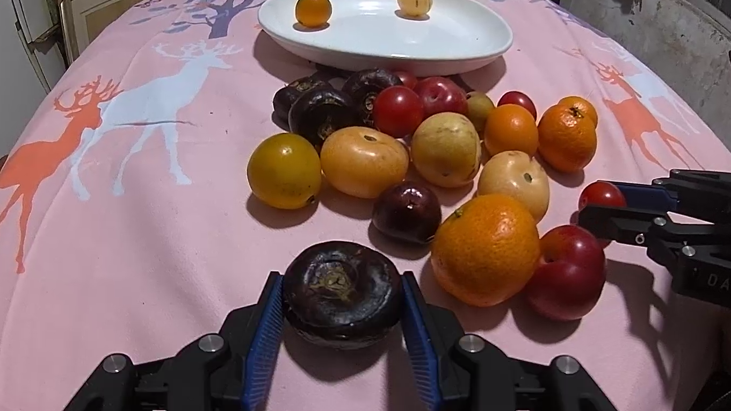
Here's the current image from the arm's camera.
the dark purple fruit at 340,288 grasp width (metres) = 0.040
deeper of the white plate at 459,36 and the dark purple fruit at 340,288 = white plate
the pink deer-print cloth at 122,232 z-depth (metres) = 0.156
